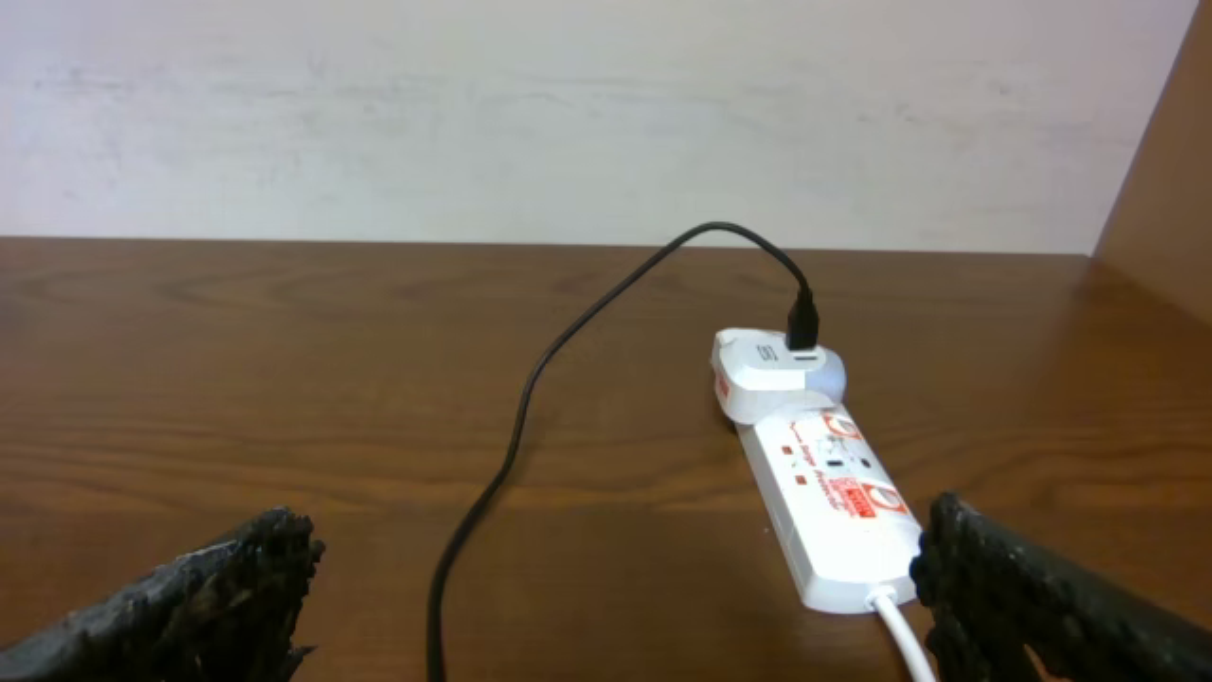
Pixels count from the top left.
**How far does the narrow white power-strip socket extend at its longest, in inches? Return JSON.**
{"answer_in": 5.8}

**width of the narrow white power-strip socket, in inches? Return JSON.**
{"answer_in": 2.5}

